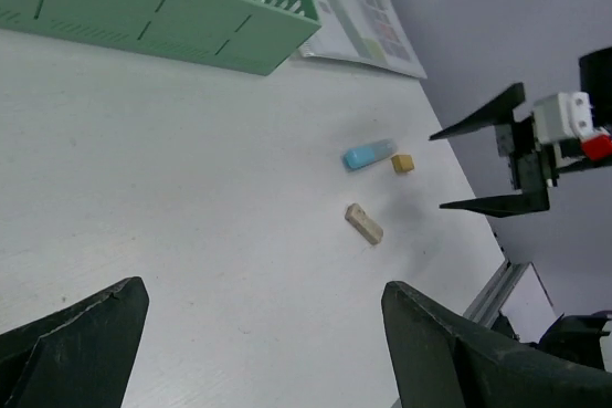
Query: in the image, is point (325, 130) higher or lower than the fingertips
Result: Point (325, 130) is higher in the image.
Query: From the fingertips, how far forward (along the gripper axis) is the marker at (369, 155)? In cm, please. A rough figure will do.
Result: Around 34 centimetres to go.
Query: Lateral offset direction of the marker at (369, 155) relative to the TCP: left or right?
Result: I'm going with right.
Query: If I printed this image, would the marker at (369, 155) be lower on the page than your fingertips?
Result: No.
